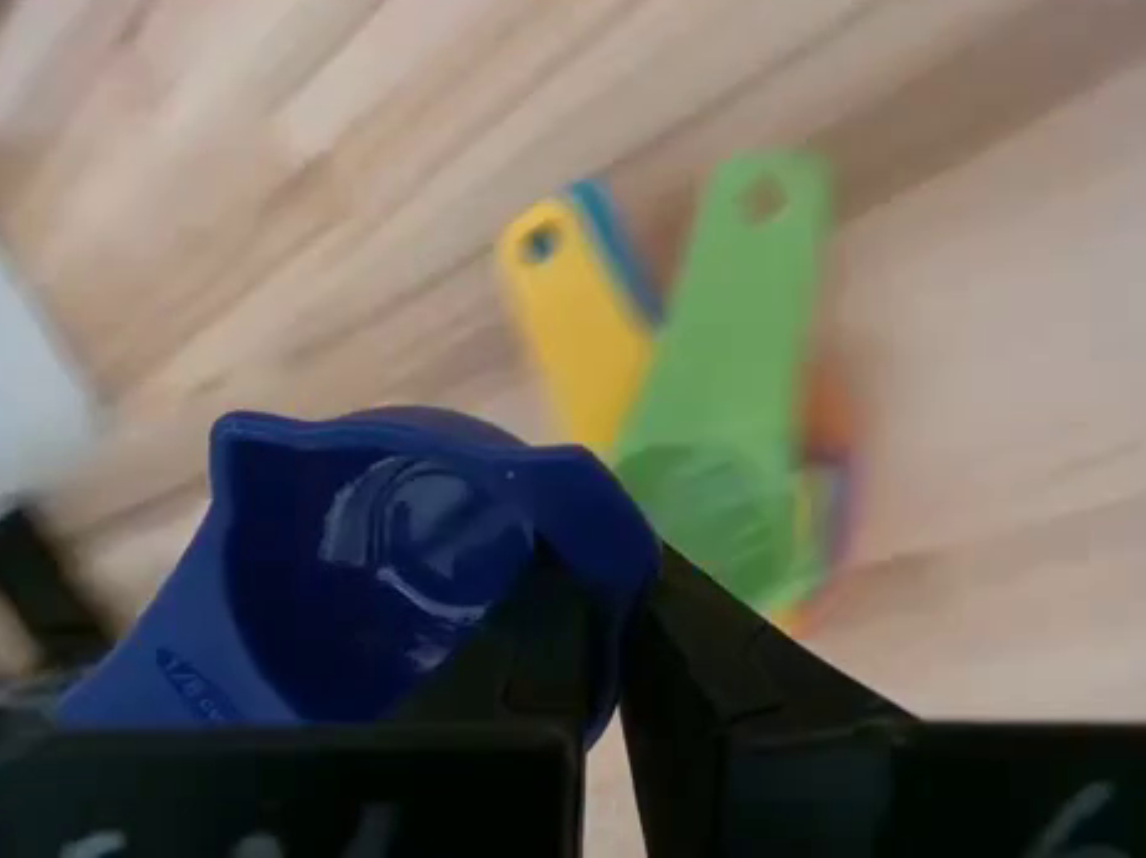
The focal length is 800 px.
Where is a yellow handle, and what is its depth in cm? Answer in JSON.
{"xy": [571, 316], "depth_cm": 22.6}
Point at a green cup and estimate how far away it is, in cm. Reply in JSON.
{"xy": [732, 464], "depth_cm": 21.1}
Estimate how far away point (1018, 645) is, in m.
0.265
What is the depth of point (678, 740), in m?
0.072
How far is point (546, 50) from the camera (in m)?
0.264
